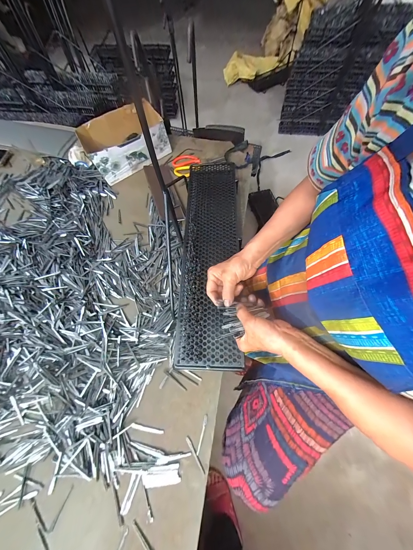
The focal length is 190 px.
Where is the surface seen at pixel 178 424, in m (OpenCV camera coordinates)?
(-0.060, 0.320, 0.407)

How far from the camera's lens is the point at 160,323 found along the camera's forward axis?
1.531 ft

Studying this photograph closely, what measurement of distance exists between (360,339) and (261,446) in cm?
27.9

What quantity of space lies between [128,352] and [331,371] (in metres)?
0.410

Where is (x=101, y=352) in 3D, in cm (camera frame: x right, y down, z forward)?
(-24.8, 18.5, 45.3)

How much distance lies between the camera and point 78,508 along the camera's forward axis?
0.362 metres

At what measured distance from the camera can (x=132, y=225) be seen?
62.7cm

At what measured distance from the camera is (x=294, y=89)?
1231 mm

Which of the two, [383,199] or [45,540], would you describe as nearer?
[383,199]

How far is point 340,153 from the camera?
262mm

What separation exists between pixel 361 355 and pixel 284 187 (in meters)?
1.380

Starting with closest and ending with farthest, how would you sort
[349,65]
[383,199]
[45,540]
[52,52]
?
[383,199] → [45,540] → [349,65] → [52,52]

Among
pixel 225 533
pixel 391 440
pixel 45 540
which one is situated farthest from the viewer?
pixel 225 533

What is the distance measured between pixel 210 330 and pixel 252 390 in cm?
18.1

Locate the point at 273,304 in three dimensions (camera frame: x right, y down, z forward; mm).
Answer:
(145, 64, 411)

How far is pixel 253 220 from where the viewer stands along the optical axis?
1.188 meters

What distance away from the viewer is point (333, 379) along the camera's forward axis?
26.3 centimetres

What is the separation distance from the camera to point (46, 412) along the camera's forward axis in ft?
1.385

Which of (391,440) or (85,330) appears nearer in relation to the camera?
(391,440)

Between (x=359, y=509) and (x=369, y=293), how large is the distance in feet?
3.751

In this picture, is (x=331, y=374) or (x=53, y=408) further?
(x=53, y=408)

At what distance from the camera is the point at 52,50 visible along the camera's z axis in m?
1.256

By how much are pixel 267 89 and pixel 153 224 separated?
1.954m
